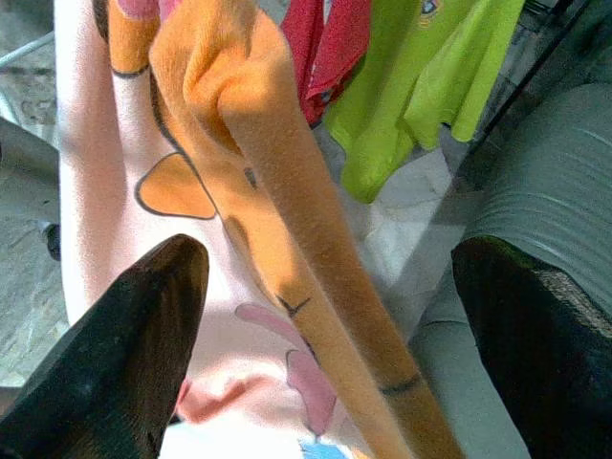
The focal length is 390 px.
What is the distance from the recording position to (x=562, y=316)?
0.212ft

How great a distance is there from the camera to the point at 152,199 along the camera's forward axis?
147mm

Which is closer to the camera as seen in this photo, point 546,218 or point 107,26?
point 107,26

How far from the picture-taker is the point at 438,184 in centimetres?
99.7

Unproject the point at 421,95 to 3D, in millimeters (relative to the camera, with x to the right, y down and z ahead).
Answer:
(154, -172, 503)

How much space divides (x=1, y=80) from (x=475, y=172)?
1275 mm

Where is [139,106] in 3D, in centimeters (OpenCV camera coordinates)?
(-4.8, -3.5, 11.2)

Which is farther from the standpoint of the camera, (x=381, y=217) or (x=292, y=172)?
(x=381, y=217)

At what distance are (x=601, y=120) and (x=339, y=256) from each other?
2.298ft

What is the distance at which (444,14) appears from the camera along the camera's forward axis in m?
0.492

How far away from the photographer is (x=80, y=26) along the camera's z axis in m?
0.102

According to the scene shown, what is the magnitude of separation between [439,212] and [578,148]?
40.9cm

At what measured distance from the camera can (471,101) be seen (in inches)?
19.55

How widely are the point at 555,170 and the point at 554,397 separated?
0.599 m

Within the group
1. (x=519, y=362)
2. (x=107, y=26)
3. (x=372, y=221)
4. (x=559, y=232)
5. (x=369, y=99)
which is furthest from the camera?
(x=372, y=221)

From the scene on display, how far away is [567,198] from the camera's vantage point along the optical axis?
1.736 ft

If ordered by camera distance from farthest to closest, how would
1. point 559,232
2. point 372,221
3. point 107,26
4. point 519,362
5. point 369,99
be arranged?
point 372,221
point 369,99
point 559,232
point 107,26
point 519,362

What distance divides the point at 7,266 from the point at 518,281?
1.111 meters

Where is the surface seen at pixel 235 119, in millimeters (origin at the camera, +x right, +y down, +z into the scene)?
(-14, -21, 76)

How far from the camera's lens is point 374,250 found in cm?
91.0

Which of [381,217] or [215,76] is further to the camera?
[381,217]

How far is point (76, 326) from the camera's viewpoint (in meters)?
0.065

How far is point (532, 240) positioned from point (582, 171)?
154 mm
